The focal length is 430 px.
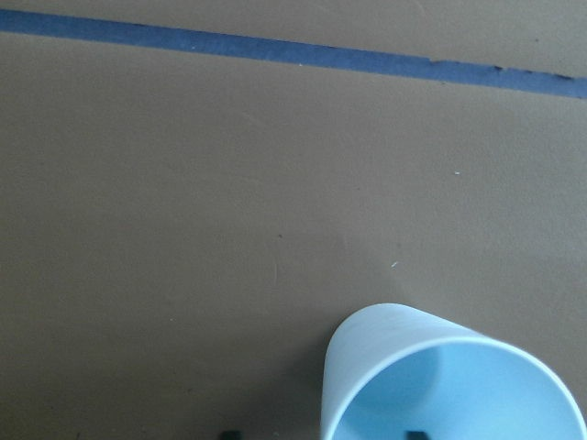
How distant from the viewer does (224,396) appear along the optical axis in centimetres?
21.2

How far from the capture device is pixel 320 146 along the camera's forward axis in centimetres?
20.2

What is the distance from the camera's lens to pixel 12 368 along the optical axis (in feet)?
0.688

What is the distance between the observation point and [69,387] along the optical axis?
0.211 m

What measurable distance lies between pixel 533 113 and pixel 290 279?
0.140 metres

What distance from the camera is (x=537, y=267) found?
208 mm

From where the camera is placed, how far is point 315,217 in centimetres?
20.5

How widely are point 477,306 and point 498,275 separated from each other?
0.018 meters

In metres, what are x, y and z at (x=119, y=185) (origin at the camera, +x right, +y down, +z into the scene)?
(-0.083, -0.017, 0.203)

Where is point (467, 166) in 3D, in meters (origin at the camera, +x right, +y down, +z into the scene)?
(0.083, -0.027, 0.204)

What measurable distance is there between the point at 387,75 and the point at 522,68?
6.4cm

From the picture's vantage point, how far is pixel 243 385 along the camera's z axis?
0.212 metres

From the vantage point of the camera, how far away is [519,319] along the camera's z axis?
0.691ft

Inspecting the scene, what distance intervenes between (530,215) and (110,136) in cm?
20.4

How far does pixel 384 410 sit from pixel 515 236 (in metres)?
0.105

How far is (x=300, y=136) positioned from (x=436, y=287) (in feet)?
0.324

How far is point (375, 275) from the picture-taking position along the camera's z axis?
208mm

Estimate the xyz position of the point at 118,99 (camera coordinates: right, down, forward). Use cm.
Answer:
(-8.2, -5.8, 19.9)
